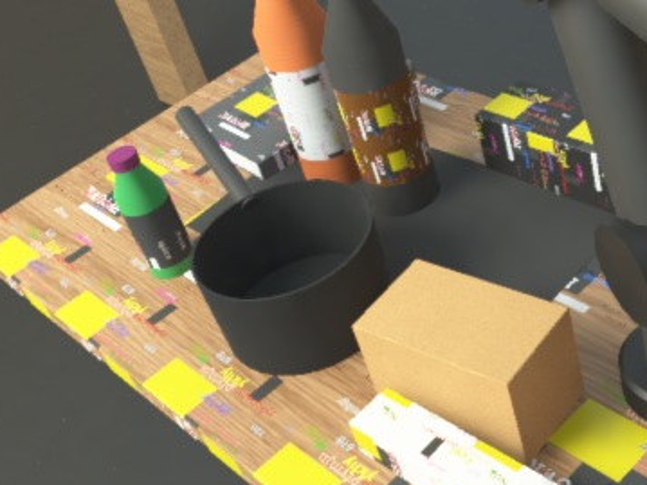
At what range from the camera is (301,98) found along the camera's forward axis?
3.594 ft

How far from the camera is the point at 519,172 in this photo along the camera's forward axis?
107.4 cm

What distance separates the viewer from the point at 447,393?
809mm

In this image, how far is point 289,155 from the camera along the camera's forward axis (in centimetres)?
122.6

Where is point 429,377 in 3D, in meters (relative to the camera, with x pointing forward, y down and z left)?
(0.811, 0.104, -0.082)

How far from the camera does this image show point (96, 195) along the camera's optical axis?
129.8 centimetres

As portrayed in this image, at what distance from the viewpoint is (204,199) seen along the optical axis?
1.226 m

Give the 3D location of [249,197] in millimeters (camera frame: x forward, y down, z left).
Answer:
(1026, -43, 69)

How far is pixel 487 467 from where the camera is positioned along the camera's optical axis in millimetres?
767

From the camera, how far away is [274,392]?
0.948 metres

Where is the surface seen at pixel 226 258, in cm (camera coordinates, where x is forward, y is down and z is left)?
(103.0, 1.5, 9.2)

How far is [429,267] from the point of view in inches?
34.19
